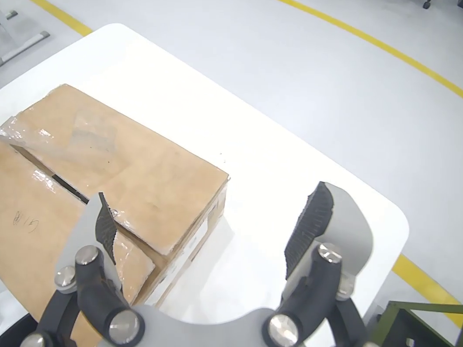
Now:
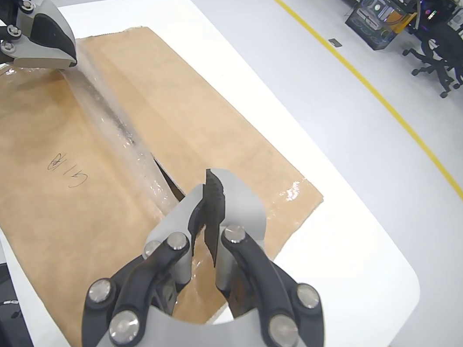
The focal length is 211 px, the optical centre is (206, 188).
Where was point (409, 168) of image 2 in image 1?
[409, 95]
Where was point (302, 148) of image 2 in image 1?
[252, 126]
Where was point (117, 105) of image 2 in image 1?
[50, 161]
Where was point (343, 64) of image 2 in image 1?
[309, 14]
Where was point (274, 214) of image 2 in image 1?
[182, 206]
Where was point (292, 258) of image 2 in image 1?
[260, 229]
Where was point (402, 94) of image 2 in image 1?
[381, 21]
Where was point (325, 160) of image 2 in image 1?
[277, 128]
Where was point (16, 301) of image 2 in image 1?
hidden
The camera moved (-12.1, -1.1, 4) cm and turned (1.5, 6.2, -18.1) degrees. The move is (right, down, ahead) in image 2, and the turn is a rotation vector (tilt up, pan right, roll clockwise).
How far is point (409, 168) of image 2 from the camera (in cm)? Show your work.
Match in image 1: (409, 95)
Lens distortion: too large to triangulate
Estimated depth ≈ 143.0 cm
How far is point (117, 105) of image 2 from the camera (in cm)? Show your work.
Match in image 1: (50, 161)
Lens distortion: small
With the camera's turn undone = (50, 161) rotated by (-1.5, -6.2, 18.1) degrees = (30, 110)
Parallax in x = 30 − 117 = -87 px
Pixels from centre = 30 − 206 = -176 px
Depth = (focal length × move right − pixels from centre × move ahead) / parallax = (211 × (-12.1) − (-176) × 4) / (-87) = (-2553.1 − (-704)) / (-87) = -1849.1 / (-87) = 21.3 cm
